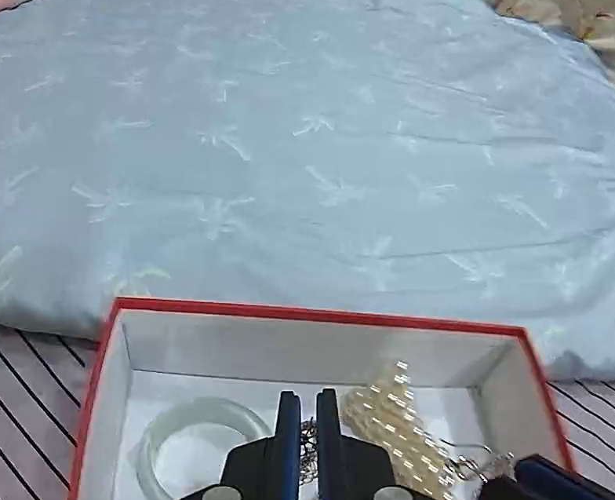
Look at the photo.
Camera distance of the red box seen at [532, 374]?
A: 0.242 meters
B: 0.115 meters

A: 0.242 meters

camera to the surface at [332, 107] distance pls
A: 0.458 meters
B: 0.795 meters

A: 0.458 meters

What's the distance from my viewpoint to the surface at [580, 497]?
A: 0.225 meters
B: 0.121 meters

B: 0.121 meters

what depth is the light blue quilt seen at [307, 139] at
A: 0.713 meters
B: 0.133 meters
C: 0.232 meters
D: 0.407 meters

D: 0.407 meters

